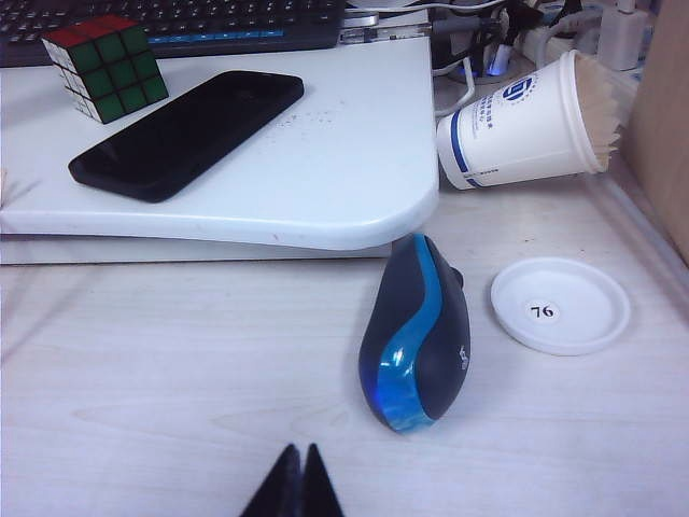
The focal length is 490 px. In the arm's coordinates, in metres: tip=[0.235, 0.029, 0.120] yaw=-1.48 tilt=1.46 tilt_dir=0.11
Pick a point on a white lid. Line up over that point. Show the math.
White lid: at (560, 306)
Spot straight below the gripper: below the image
Error right in the image ≈ 0.107 m
Error up in the image ≈ 0.145 m
Image right, in the arm's axes = (cos(yaw), sin(yaw)) = (cos(-1.48), sin(-1.48)) = (0.091, -0.996)
Image up, in the arm's axes = (-sin(yaw), cos(yaw)) = (0.996, 0.091)
Move = error right · image right + error up · image up = 0.107 · (0.091, -0.996) + 0.145 · (0.996, 0.091) = (0.154, -0.093) m
New position = tip + move = (0.235, 0.029) + (0.154, -0.093) = (0.389, -0.064) m
Distance to move = √(0.154² + (-0.093)²) = 0.180 m
Already lined up (within 0.02 m)? 0.180 ≥ 0.02, so no
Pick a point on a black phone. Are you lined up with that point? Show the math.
Black phone: at (188, 133)
Spot straight below the gripper: below the image
Error right in the image ≈ -0.111 m
Error up in the image ≈ 0.252 m
Image right, in the arm's axes = (cos(yaw), sin(yaw)) = (cos(-1.48), sin(-1.48)) = (0.091, -0.996)
Image up, in the arm's axes = (-sin(yaw), cos(yaw)) = (0.996, 0.091)
Move = error right · image right + error up · image up = -0.111 · (0.091, -0.996) + 0.252 · (0.996, 0.091) = (0.241, 0.133) m
New position = tip + move = (0.235, 0.029) + (0.241, 0.133) = (0.476, 0.162) m
Distance to move = √(0.241² + 0.133²) = 0.275 m
Lined up (within 0.02 m)? 0.275 ≥ 0.02, so no
